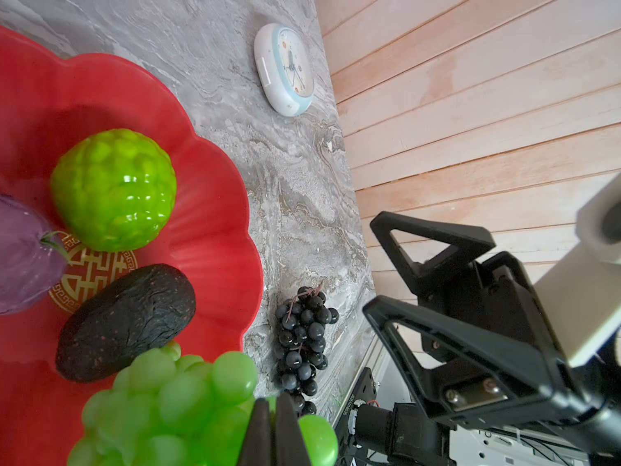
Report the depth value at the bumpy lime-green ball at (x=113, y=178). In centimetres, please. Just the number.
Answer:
15
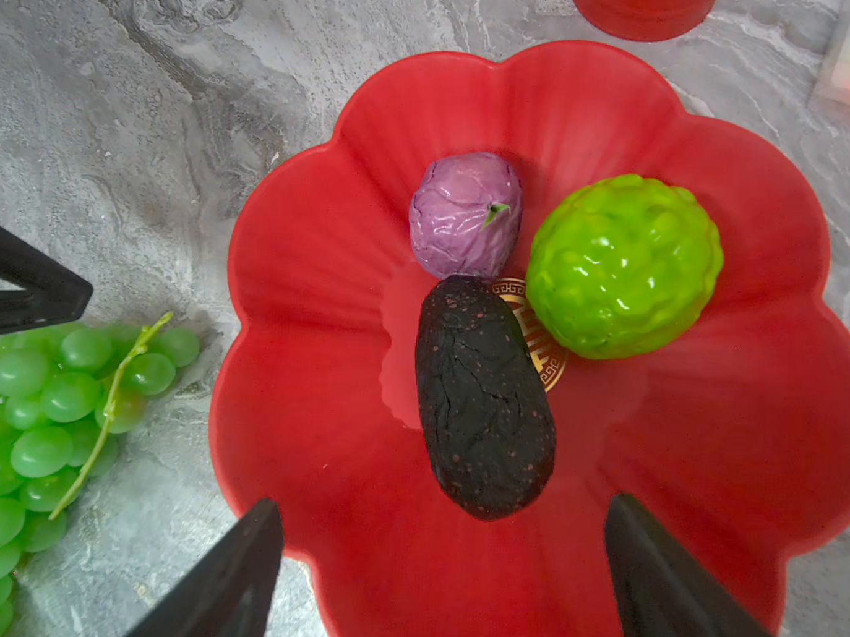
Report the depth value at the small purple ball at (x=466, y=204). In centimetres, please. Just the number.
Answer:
17
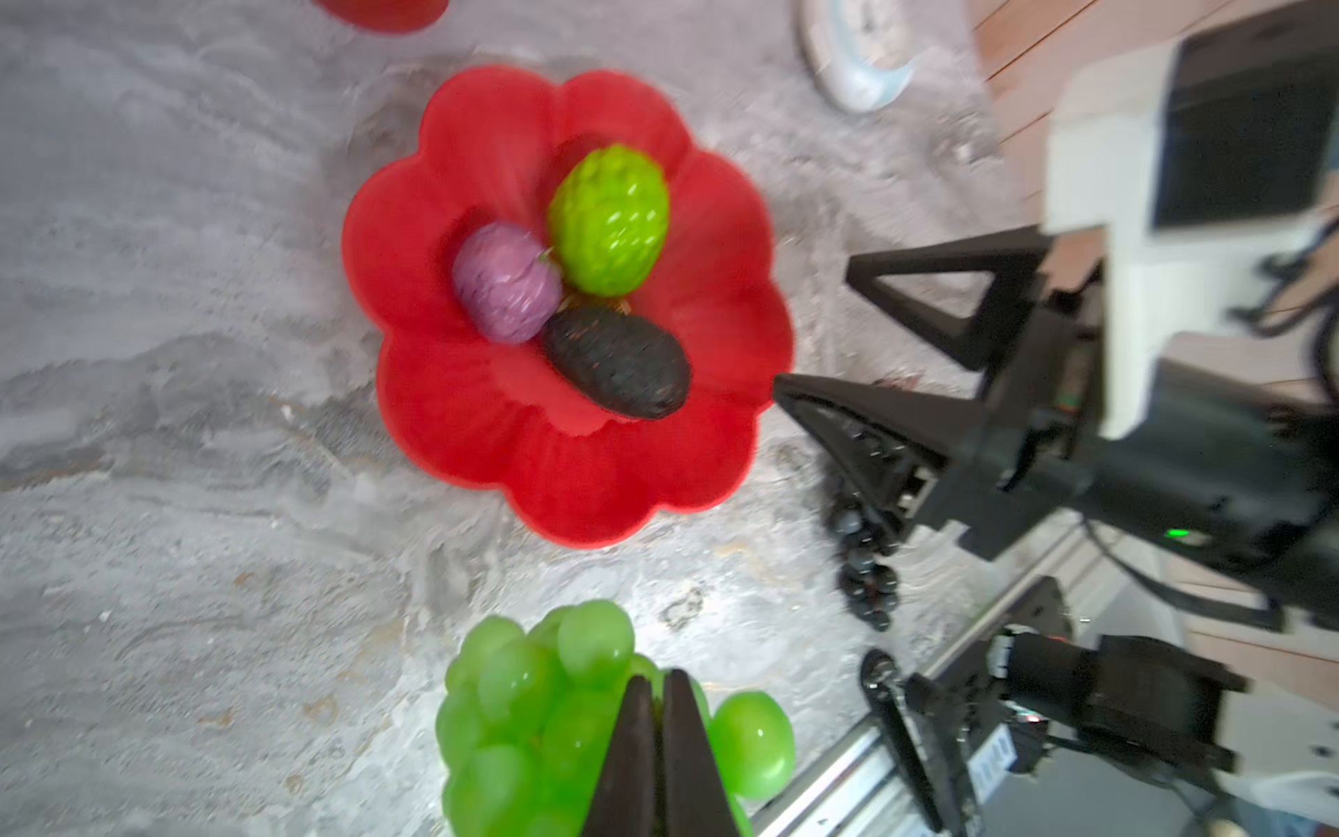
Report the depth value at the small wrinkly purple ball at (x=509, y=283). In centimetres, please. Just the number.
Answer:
24
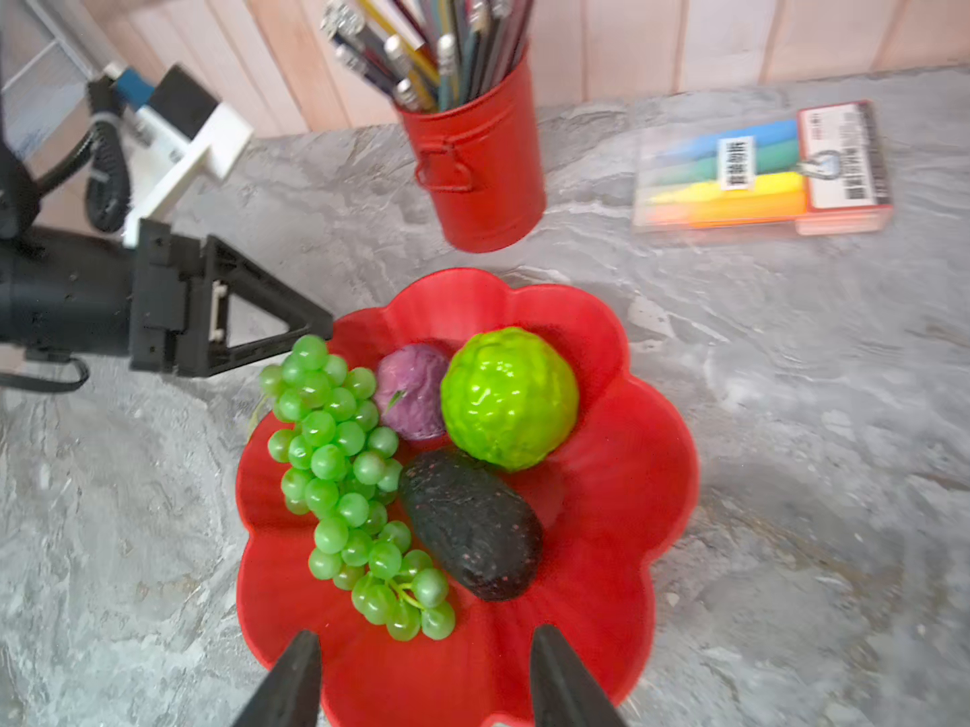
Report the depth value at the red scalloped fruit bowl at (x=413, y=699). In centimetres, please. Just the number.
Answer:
21
